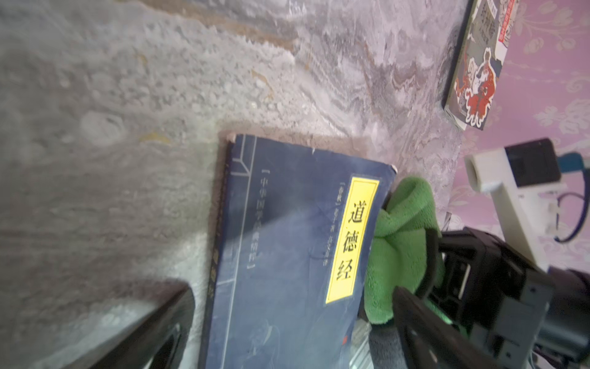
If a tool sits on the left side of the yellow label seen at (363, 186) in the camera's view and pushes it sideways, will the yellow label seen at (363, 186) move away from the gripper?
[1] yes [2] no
[1] yes
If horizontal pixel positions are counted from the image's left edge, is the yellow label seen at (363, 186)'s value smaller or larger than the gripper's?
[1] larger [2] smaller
[1] larger
